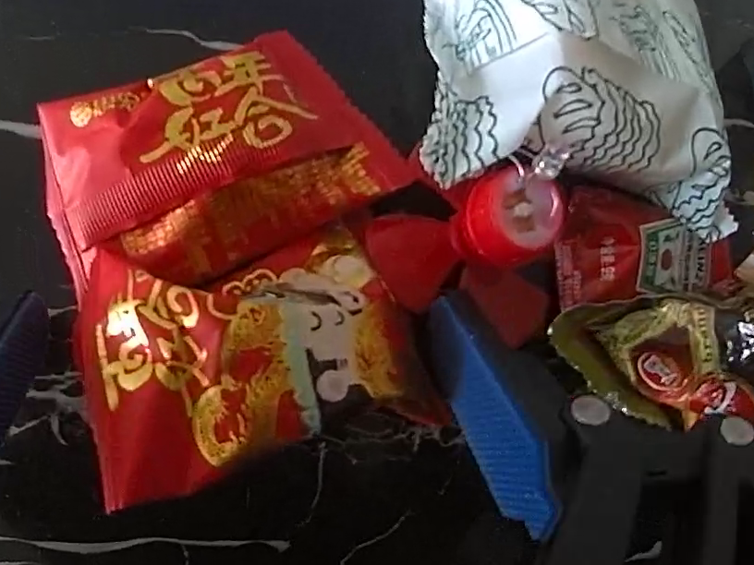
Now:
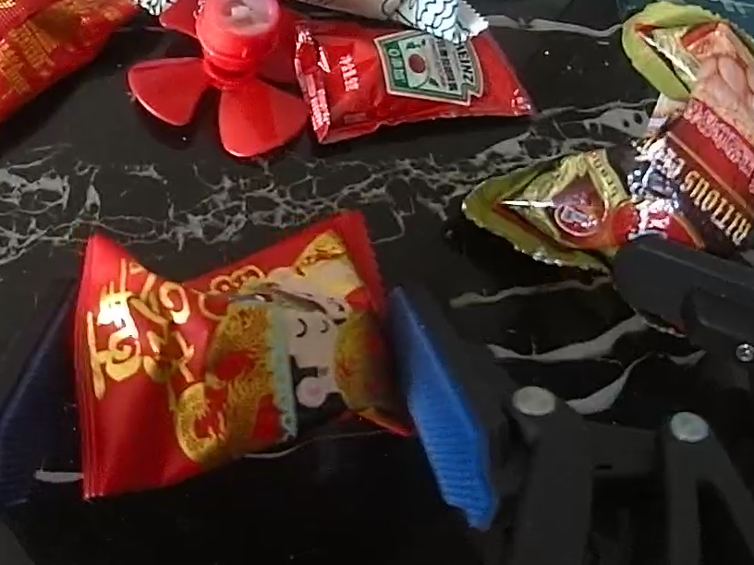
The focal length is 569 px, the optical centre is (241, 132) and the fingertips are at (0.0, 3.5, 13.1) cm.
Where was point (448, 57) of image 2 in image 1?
[691, 253]
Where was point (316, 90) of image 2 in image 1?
[572, 269]
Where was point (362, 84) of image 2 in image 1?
[616, 275]
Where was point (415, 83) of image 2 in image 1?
[659, 281]
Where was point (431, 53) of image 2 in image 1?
[680, 247]
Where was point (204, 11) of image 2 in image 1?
[481, 195]
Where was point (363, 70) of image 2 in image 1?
[620, 259]
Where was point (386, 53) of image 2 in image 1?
[647, 245]
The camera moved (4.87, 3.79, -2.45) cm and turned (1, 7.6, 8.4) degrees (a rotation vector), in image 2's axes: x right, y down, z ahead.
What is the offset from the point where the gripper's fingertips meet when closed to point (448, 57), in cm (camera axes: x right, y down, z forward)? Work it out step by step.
In image 1: (691, 253)
Lens distortion: too large to triangulate
Estimated depth: about 15.5 cm
Right of the camera: about 6.0 cm
Down from the camera: about -2.2 cm
From the fingertips = (right, down, depth) - fingertips = (6.0, -2.2, 15.5) - (0.0, 3.5, 13.1) = (6.0, -5.7, 2.4) cm
Would the fingertips close on that exact spot? no
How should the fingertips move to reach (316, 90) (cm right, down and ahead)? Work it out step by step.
In image 1: (572, 269)
Lens distortion: too large to triangulate
Estimated depth: about 15.1 cm
Right of the camera = (x - centre x) * depth / focal length = (316 - 241) * 15.1 / 569 = 2.0 cm
Down from the camera = (y - centre y) * depth / focal length = (90 - 132) * 15.1 / 569 = -1.1 cm
From the fingertips = (right, down, depth) - fingertips = (2.0, -1.1, 15.1) - (0.0, 3.5, 13.1) = (2.0, -4.6, 2.0) cm
Would the fingertips close on that exact spot? no
